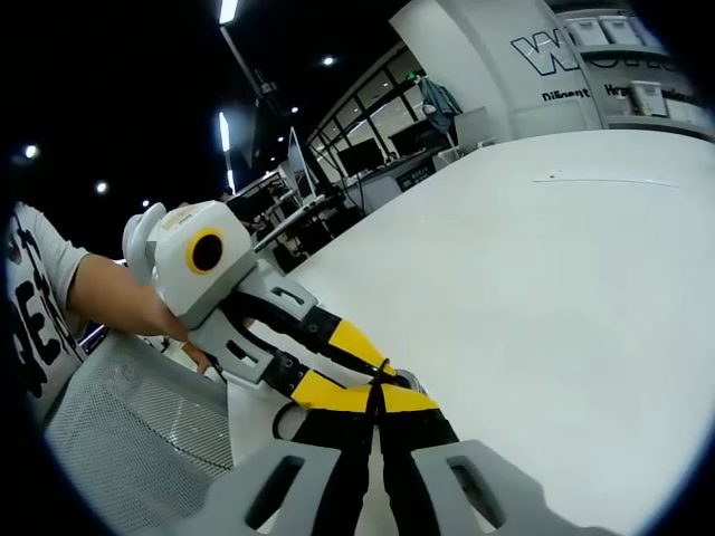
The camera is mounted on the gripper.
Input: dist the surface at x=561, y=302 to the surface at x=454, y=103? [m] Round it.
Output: The actual distance between the surface at x=561, y=302 and the surface at x=454, y=103 is close to 2.40 m.
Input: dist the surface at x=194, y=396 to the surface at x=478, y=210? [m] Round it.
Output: The actual distance between the surface at x=194, y=396 and the surface at x=478, y=210 is close to 0.49 m.
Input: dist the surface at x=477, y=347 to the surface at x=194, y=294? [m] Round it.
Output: The actual distance between the surface at x=477, y=347 and the surface at x=194, y=294 is close to 0.19 m.
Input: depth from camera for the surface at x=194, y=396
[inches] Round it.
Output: The camera sees the surface at x=194, y=396 at a depth of 8 in.
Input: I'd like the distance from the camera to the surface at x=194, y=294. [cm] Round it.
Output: From where the picture was taken, the surface at x=194, y=294 is about 12 cm away.
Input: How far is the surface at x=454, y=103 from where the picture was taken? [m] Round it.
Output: Seen from the camera, the surface at x=454, y=103 lies at a depth of 1.72 m.
